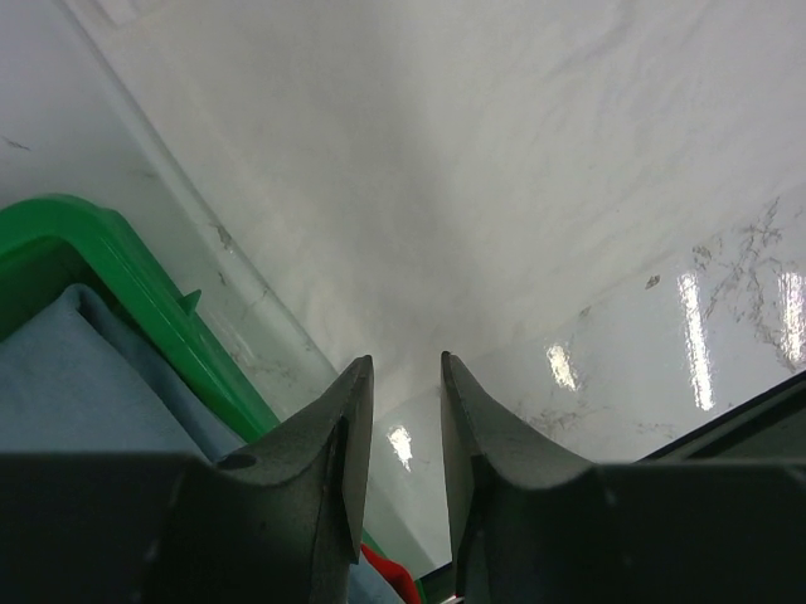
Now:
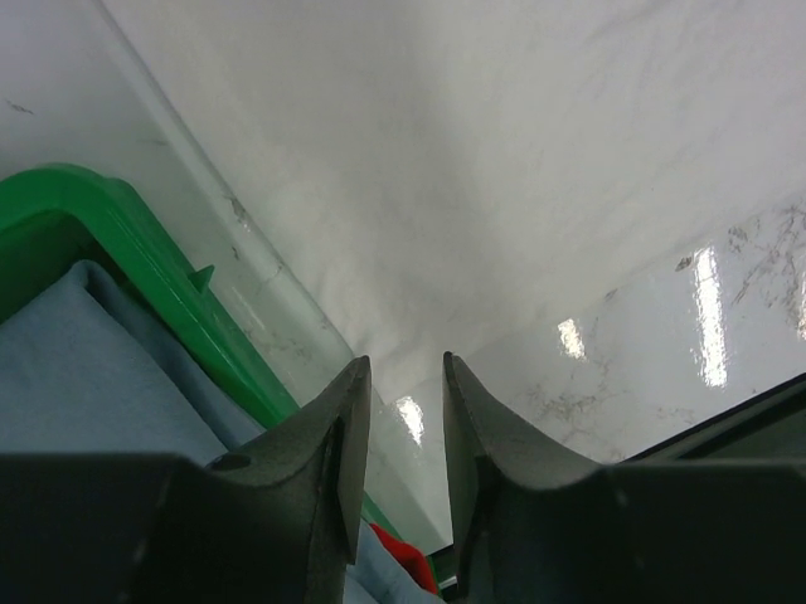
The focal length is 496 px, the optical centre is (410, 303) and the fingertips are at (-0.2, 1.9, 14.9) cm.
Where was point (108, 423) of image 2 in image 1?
[98, 441]
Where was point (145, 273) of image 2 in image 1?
[135, 296]
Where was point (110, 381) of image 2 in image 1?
[100, 399]
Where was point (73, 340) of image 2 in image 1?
[65, 360]
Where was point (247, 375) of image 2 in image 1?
[233, 395]
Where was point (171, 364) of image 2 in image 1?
[159, 382]
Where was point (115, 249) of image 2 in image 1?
[106, 273]
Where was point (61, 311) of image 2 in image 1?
[53, 332]
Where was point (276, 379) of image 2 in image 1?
[262, 401]
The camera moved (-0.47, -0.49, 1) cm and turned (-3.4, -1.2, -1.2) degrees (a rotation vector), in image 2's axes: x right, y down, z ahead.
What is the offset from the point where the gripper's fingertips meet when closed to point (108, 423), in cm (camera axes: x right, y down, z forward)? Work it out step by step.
Same point in image 1: (98, 441)
Lens distortion: small
Corrected for the turn = (98, 441) rotated by (3.4, 1.2, 1.2) degrees = (114, 402)
Disparity in y = 402 - 423 = -21 px
Pixels from centre = 402 - 303 = 99 px
Depth = (focal length × move down - pixels from centre × move ahead) / disparity = (496 × (-0.49) - 99 × 1) / (-21) = (-243.04 - 99) / (-21) = -342.04 / (-21) = 16.3 cm
Right of the camera = (x - centre x) × depth / focal length = (108 - 410) × 16.3 / 496 = -9.9 cm
Down from the camera = (y - centre y) × depth / focal length = (423 - 303) × 16.3 / 496 = 3.9 cm
Offset = (right, down, depth) - fingertips = (-9.9, 3.9, 16.3) - (-0.2, 1.9, 14.9) = (-9.7, 2.0, 1.4) cm
Between the fingers? no
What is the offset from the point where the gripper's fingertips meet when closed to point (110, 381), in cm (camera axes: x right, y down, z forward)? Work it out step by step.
Same point in image 1: (100, 399)
Lens distortion: small
Corrected for the turn = (100, 399) rotated by (3.4, 1.2, 1.2) degrees = (115, 362)
Disparity in y = 362 - 381 = -19 px
Pixels from centre = 362 - 303 = 59 px
Depth = (focal length × move down - pixels from centre × move ahead) / disparity = (496 × (-0.49) - 59 × 1) / (-19) = (-243.04 - 59) / (-19) = -302.04 / (-19) = 15.9 cm
Right of the camera ≈ -9.8 cm
Down from the camera ≈ 2.5 cm
Offset = (right, down, depth) - fingertips = (-9.8, 2.5, 15.9) - (-0.2, 1.9, 14.9) = (-9.6, 0.6, 1.0) cm
Between the fingers? no
